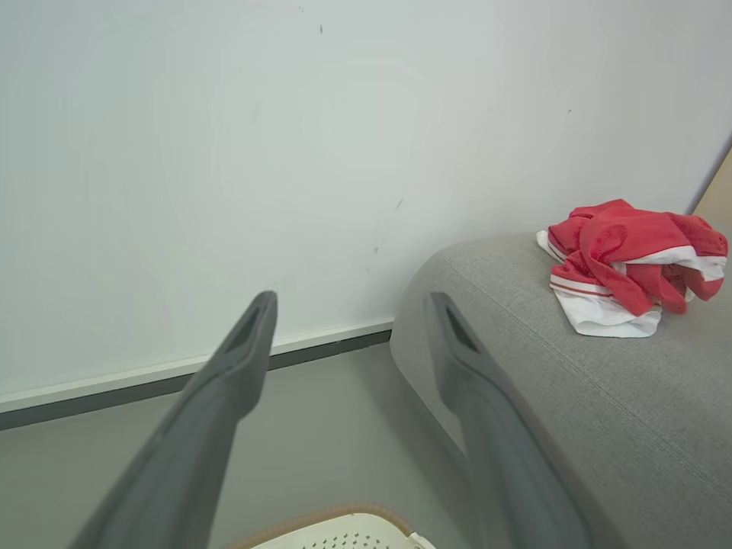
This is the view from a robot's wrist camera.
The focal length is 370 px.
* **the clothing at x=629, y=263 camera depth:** 0.440 m.
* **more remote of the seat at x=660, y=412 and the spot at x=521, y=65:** The spot at x=521, y=65.
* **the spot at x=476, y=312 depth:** 0.510 m.
